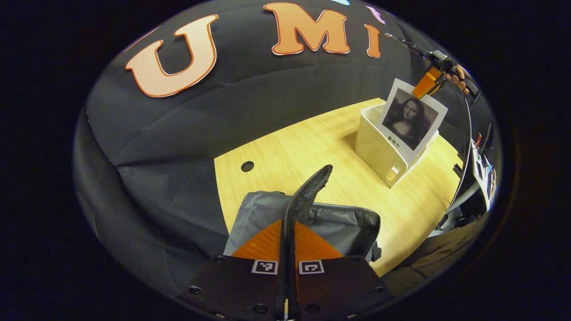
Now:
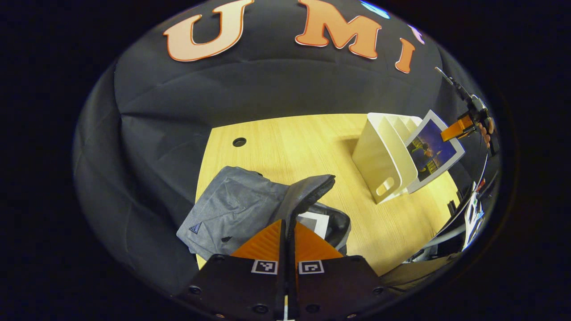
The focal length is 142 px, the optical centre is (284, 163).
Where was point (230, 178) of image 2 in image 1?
[256, 203]
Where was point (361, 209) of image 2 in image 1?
[378, 197]
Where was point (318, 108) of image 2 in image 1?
[308, 113]
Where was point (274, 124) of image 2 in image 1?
[272, 139]
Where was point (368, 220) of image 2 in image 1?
[389, 205]
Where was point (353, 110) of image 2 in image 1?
[341, 105]
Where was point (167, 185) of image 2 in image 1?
[189, 222]
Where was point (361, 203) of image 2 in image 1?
[376, 191]
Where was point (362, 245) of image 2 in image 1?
[391, 228]
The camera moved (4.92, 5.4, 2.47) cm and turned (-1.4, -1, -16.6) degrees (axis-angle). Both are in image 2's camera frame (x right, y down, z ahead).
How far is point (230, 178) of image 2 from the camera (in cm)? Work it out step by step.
Same point in image 1: (256, 203)
Lens distortion: too large to triangulate
Estimated depth ≈ 42.8 cm
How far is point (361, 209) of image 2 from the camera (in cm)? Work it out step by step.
Same point in image 1: (378, 197)
Lens distortion: too large to triangulate
Estimated depth ≈ 38.0 cm
